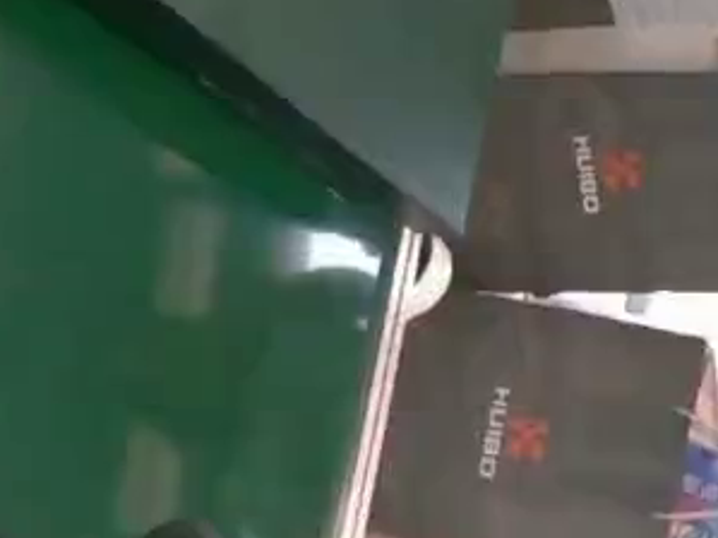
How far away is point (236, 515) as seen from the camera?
506 millimetres

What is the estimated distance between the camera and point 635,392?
0.840m

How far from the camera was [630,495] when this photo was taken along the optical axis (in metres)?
0.835

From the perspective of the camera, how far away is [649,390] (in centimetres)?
83.6

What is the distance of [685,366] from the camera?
832 mm

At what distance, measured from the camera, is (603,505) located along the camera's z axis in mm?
842
